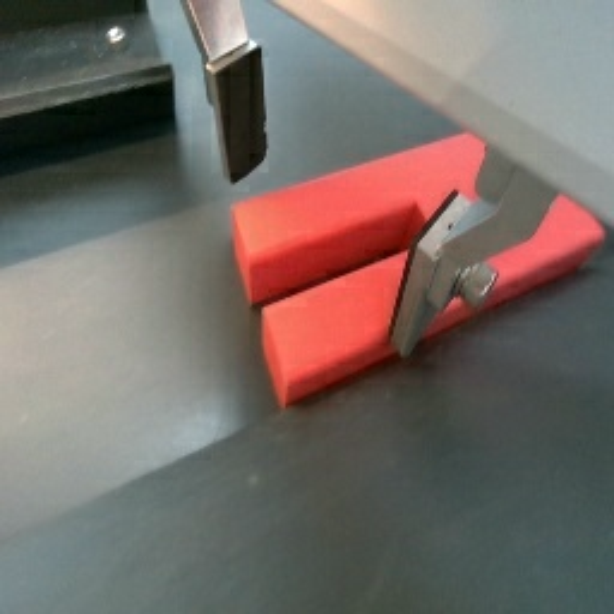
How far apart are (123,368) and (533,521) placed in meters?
0.137

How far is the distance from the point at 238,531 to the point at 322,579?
2.6cm

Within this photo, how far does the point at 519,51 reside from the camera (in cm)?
6.0

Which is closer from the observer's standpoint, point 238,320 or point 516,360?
point 516,360

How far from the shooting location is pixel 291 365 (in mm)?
125

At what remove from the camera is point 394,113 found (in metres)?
0.223

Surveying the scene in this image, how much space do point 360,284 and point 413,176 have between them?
0.054 m

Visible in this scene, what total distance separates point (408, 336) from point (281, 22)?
8.14 inches

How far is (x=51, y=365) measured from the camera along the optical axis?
0.144m

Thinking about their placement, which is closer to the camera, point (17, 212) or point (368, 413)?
point (368, 413)

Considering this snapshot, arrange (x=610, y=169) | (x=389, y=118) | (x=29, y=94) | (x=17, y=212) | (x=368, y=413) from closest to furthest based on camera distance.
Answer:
(x=610, y=169)
(x=368, y=413)
(x=29, y=94)
(x=17, y=212)
(x=389, y=118)

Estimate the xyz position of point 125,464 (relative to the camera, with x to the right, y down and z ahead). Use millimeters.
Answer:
(-61, 42, 131)

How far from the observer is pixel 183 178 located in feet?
0.620

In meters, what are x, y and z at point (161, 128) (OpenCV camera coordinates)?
(-0.075, -0.073, 0.203)

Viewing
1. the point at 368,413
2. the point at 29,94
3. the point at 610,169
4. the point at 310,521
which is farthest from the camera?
the point at 29,94

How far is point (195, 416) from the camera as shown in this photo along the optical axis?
0.140 meters

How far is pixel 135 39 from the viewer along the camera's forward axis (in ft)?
0.732

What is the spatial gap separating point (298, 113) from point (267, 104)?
0.019 meters

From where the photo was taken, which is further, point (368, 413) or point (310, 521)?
point (368, 413)

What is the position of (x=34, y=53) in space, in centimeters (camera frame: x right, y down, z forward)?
(-15.1, -10.8, 21.1)

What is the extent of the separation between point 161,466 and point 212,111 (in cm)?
14.9

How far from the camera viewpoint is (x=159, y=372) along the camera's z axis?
14.6cm

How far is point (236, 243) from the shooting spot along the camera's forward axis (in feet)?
0.523
